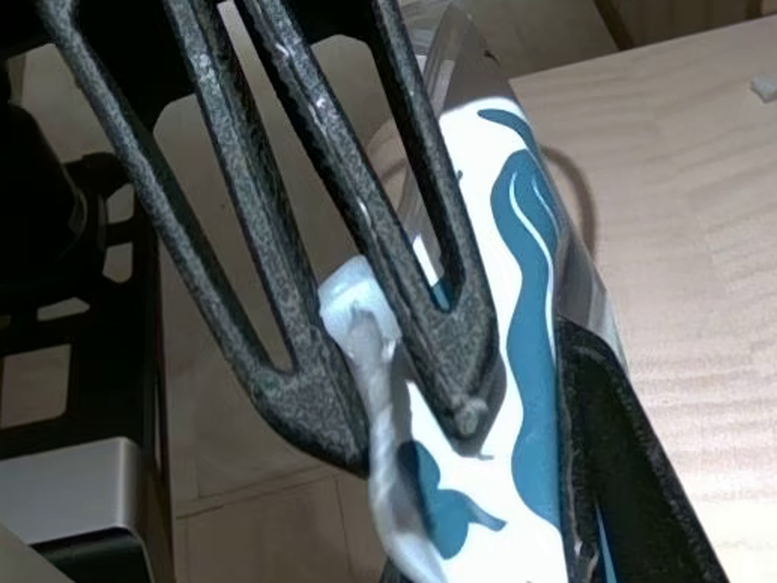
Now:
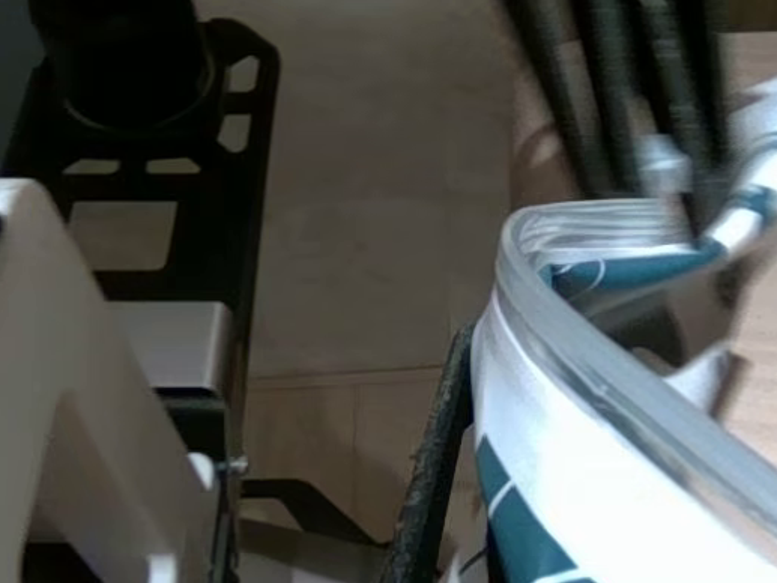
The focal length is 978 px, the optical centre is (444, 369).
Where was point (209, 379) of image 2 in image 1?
[122, 517]
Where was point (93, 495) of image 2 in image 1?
out of view
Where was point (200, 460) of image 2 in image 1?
out of view
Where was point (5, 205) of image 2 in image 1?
out of view
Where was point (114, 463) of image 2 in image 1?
out of view
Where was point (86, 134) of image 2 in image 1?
out of view
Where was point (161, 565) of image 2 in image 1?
out of view
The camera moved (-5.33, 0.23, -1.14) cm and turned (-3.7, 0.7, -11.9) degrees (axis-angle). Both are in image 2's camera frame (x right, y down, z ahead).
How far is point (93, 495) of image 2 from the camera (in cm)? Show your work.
In image 1: out of view, so can't triangulate
Depth by eye ≈ 33.6 cm
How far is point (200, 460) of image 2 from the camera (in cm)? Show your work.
In image 1: out of view, so can't triangulate
Depth by eye ≈ 45.1 cm
